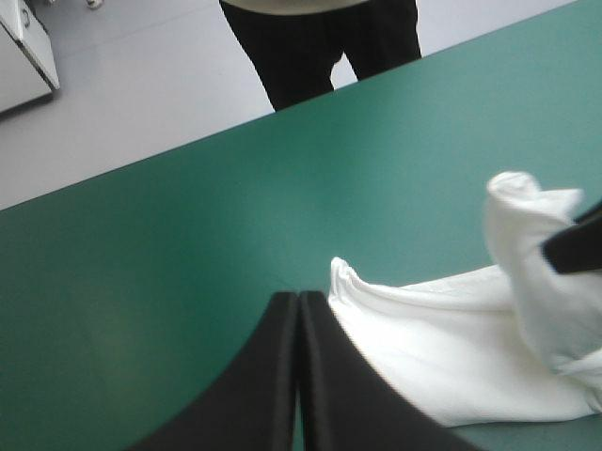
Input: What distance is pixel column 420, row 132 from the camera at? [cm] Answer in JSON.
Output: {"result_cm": 59.8}
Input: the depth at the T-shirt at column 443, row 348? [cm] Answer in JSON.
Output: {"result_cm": 44.0}
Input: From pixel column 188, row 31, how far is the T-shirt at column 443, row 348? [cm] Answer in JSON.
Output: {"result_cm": 216.6}
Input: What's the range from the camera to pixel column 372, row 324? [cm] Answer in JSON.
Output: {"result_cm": 45.2}
